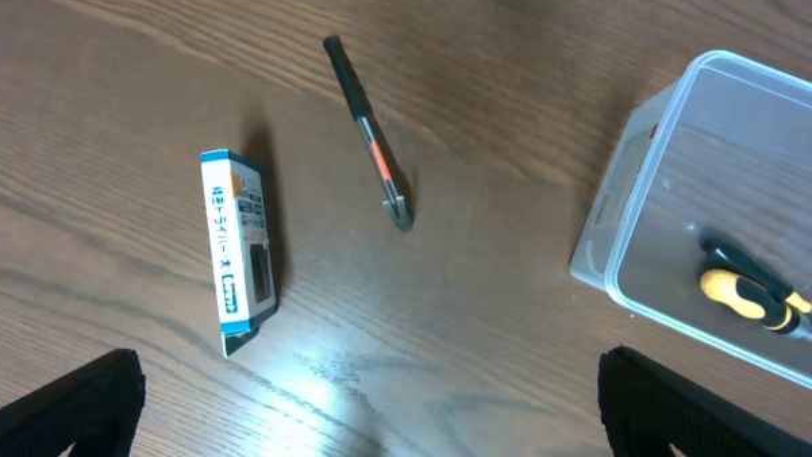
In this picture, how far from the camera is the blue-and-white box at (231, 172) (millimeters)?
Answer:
319 mm
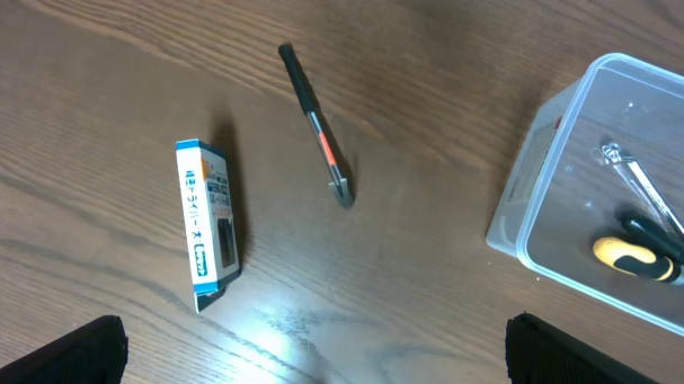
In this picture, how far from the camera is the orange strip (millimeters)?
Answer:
376 mm
